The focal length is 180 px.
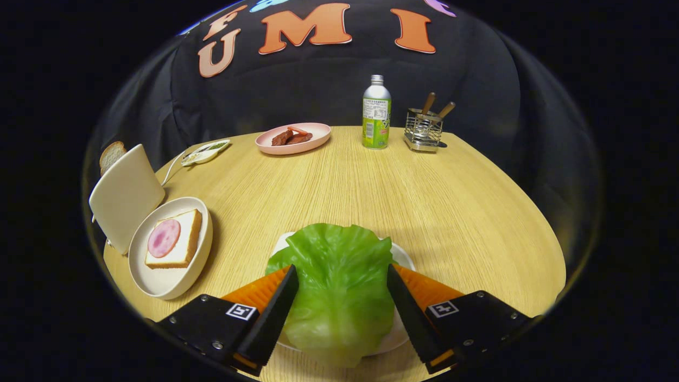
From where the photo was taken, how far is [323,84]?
21.57 inches

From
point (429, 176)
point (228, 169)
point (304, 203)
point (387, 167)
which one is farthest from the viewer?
point (228, 169)

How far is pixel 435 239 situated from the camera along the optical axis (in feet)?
0.580

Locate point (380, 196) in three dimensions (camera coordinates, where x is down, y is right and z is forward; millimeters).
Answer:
(8, 59, 255)

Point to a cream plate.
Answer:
[169,282]

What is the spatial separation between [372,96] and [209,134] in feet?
3.154

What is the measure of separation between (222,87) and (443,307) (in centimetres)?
101.6

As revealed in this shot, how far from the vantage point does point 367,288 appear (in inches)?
4.76

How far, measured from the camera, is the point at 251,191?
28.0 cm

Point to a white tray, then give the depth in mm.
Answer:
[402,258], 143 mm

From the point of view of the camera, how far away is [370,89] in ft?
1.052

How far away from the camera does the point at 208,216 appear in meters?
0.183

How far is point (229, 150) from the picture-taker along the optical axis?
0.479m

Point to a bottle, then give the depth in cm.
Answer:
[376,113], 34.3 cm

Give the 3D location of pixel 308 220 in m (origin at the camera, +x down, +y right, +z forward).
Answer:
(0.041, -0.039, 0.218)

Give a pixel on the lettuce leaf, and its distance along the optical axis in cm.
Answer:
(337, 282), 12.4 cm

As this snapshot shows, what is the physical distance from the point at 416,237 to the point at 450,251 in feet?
0.151

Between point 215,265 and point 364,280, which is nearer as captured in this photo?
point 364,280

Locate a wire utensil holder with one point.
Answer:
(423, 130)

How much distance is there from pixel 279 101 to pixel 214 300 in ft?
2.484

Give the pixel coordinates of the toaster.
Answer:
(126, 195)

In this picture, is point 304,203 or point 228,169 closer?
point 304,203

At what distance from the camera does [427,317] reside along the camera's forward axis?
0.191 feet
